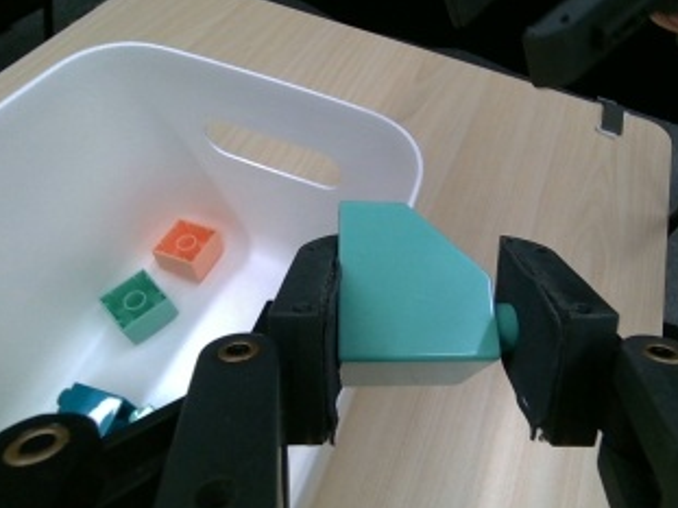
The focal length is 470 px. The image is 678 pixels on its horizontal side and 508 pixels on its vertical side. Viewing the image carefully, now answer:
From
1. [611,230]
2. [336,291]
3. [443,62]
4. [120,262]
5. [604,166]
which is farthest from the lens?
[443,62]

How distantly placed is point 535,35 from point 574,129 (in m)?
0.351

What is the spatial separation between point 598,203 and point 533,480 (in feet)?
0.781

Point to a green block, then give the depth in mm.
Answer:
[140,306], 297 mm

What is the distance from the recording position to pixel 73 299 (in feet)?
0.947

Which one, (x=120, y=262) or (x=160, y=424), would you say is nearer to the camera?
(x=160, y=424)

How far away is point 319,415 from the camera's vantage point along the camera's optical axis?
0.076m

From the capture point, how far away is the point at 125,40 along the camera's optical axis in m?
0.495

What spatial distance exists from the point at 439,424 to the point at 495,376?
0.166 feet

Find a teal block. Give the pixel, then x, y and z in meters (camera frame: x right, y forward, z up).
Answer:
(408, 291), at (0.014, 0.092, -0.007)

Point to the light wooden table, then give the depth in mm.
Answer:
[530, 155], 415 mm

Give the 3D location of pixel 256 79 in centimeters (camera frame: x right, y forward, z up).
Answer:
(-3.9, 23.1, 8.4)

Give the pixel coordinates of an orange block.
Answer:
[188, 249]

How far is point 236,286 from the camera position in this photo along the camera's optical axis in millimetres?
330

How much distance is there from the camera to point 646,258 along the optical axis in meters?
0.355

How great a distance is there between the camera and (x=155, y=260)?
0.333 meters

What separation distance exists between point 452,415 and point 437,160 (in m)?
0.219

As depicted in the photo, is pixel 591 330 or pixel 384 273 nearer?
pixel 591 330

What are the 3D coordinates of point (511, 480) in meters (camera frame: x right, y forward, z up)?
(0.101, 0.268, -0.133)

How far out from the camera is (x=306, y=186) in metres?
0.276

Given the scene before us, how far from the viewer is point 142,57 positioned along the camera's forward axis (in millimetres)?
245
